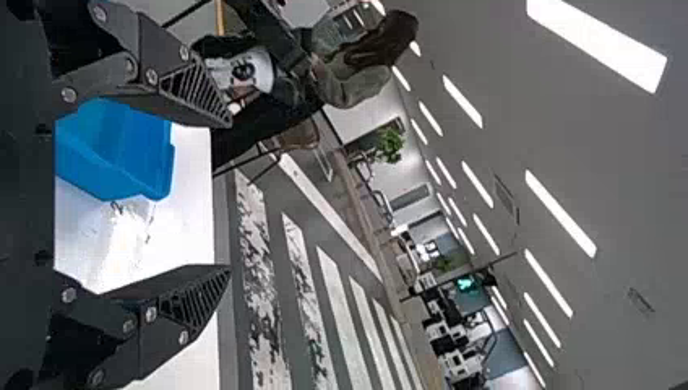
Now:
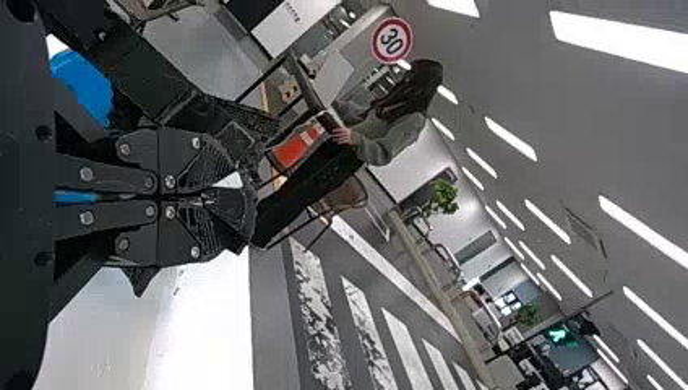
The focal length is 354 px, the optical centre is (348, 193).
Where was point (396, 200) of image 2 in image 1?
[343, 141]
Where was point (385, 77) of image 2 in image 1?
[352, 10]
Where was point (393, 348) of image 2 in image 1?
[322, 283]
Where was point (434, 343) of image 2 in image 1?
[358, 281]
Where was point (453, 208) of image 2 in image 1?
[396, 159]
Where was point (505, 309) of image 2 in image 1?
[425, 256]
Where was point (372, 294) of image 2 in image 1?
[309, 233]
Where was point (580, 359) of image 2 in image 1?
[476, 304]
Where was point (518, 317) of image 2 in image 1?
[435, 264]
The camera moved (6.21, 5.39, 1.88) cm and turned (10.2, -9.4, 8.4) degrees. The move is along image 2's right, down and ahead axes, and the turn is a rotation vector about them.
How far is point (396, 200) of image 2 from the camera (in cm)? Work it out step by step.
Match in image 1: (343, 141)
Lens distortion: small
Corrected for the turn = (343, 141) rotated by (-10.2, 9.4, -8.4) degrees = (398, 201)
Disparity in x = 398 - 396 = 2 px, too small to triangulate
Depth by eye ~ 752.5 cm
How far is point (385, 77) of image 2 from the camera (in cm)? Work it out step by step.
Match in image 1: (352, 10)
Lens distortion: small
Corrected for the turn = (352, 10) rotated by (-10.2, 9.4, -8.4) degrees = (387, 80)
Disparity in y = 80 - 77 = 3 px, too small to triangulate
Depth by eye ~ 784.2 cm
